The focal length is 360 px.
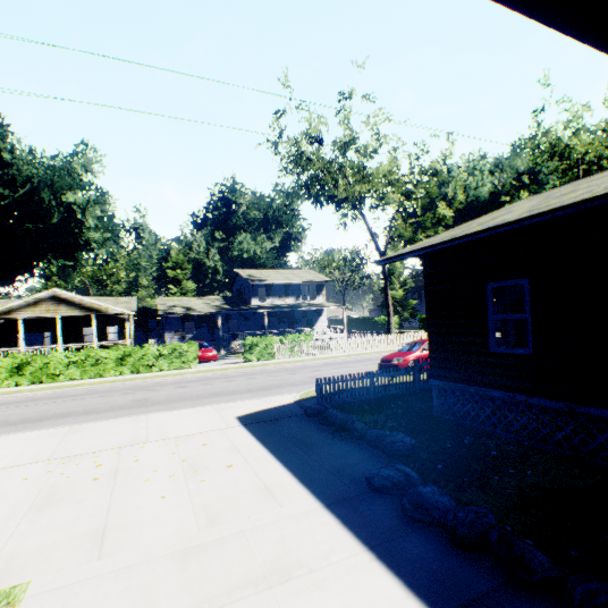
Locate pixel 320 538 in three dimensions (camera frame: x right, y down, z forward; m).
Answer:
(0.23, 3.16, 4.72)

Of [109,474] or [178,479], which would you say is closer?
[178,479]

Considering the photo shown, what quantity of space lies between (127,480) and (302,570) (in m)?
4.58

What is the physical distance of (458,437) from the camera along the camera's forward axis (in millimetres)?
8192

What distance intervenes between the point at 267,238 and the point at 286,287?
1738 cm

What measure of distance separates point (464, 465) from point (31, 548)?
6.90 metres

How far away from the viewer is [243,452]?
8.25 metres

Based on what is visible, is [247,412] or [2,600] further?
[247,412]

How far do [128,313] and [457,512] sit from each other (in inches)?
1367

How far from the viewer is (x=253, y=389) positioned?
1598 centimetres

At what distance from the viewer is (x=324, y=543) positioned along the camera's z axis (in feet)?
15.0

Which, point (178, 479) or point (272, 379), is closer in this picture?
point (178, 479)

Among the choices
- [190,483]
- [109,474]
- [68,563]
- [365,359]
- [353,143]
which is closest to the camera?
[68,563]

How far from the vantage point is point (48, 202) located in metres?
55.6

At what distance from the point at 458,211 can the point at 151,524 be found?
277 feet

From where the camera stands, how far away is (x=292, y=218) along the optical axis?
67939 millimetres

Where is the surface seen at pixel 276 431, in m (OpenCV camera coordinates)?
(-0.74, 3.45, 9.63)

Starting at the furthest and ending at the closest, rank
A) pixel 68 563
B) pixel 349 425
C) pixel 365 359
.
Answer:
pixel 365 359
pixel 349 425
pixel 68 563

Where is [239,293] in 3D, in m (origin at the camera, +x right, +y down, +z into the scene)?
(-8.76, -1.37, 50.73)

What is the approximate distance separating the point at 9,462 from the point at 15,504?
9.42ft

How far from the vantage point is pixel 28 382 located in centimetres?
2147

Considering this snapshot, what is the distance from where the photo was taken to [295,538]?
4.76 m

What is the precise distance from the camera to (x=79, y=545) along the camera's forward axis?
502 cm
